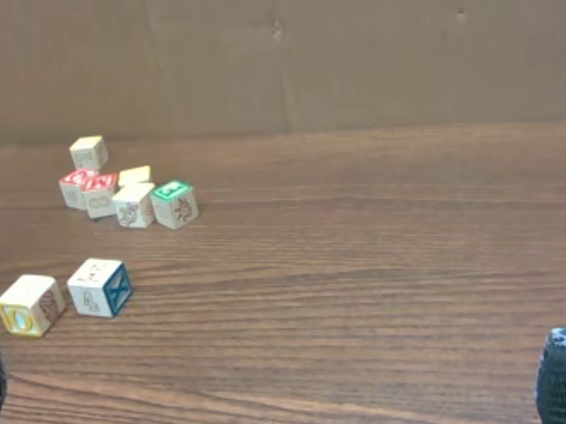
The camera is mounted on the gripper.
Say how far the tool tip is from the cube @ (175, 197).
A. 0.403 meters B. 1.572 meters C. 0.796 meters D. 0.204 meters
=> A
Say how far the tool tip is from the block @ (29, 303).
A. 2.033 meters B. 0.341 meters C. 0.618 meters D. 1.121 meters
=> B
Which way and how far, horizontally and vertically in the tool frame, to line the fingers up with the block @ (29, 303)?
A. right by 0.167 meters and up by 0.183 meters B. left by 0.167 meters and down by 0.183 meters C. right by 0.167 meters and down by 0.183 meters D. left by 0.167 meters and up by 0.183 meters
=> B
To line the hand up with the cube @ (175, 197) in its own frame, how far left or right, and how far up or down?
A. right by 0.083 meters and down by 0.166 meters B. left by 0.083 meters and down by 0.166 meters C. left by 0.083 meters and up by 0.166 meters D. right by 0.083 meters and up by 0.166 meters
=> B
